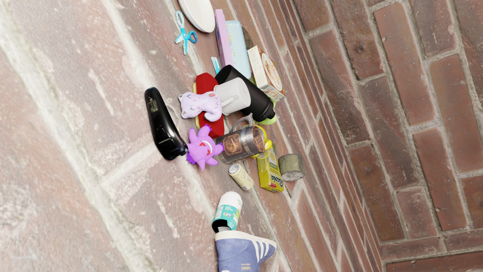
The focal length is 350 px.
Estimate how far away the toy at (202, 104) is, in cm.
80.9
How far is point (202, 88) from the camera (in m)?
0.864
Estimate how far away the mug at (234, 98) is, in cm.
89.0
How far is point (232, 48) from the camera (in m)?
1.026
